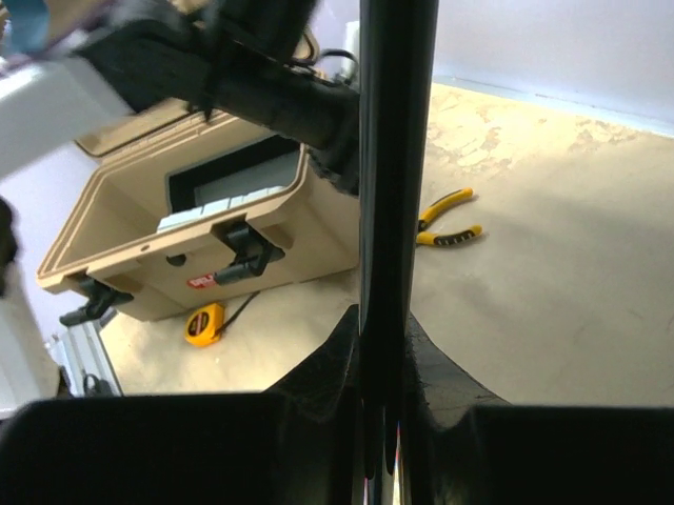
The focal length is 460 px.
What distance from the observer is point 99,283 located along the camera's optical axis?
64.2 centimetres

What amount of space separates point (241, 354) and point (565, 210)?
456mm

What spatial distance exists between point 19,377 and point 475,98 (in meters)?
0.691

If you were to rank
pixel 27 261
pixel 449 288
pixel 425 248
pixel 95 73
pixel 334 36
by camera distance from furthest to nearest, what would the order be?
pixel 334 36
pixel 27 261
pixel 425 248
pixel 449 288
pixel 95 73

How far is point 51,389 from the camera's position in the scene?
1.878 ft

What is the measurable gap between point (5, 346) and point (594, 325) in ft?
1.928

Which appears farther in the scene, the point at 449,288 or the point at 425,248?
the point at 425,248

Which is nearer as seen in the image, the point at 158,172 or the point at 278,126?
the point at 278,126

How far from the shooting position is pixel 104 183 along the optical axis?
0.794 meters

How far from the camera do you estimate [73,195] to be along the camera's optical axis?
2.722 ft

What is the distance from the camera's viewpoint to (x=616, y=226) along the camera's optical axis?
0.458m

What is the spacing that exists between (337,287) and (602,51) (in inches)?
17.30

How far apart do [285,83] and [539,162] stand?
13.74 inches

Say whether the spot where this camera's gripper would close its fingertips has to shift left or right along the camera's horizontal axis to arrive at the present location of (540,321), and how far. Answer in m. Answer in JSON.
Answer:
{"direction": "right", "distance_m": 0.193}

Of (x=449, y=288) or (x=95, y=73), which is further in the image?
(x=449, y=288)

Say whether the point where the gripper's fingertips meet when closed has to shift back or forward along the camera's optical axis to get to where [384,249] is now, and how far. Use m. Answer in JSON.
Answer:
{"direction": "back", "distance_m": 0.069}

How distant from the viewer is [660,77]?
479 millimetres

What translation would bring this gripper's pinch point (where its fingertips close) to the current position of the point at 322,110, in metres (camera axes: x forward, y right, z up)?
(0.249, -0.026, 0.149)

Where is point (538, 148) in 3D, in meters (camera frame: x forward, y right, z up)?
(0.574, 0.264, 0.136)

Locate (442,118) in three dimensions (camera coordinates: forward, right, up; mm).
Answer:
(707, 167, 211)

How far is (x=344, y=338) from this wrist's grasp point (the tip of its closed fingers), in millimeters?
27

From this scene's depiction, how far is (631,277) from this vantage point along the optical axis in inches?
16.57

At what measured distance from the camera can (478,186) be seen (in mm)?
589

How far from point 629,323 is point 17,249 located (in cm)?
58.5

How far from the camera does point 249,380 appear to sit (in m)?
0.607

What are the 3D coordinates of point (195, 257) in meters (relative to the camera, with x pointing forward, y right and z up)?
(0.603, -0.178, -0.006)

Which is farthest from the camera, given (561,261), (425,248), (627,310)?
(425,248)
